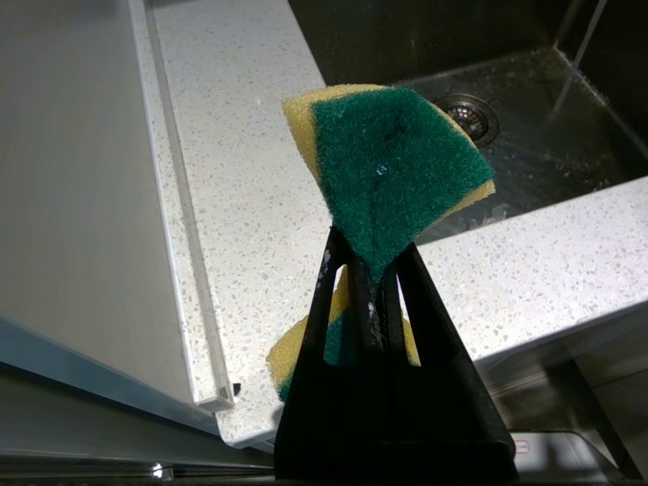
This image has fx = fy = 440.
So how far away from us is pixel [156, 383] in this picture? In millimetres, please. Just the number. 206
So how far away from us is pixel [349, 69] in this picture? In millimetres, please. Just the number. 705
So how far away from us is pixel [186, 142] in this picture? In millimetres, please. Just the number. 382
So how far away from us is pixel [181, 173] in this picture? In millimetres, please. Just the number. 359
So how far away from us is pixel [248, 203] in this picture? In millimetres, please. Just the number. 354
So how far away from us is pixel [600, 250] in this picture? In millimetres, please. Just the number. 352
